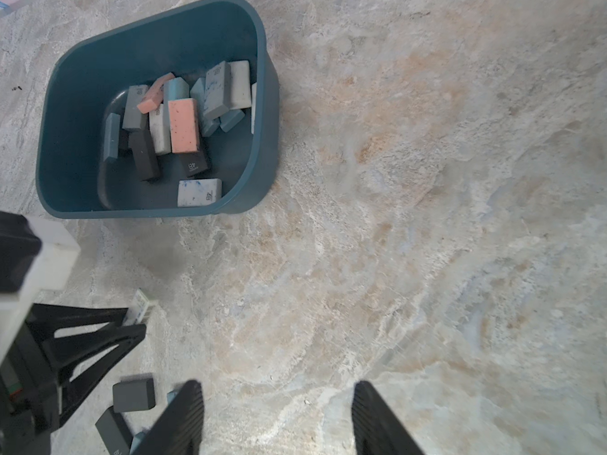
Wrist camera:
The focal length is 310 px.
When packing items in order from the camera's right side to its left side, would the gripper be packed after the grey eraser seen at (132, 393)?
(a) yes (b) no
b
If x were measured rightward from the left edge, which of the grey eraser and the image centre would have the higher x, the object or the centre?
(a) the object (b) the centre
b
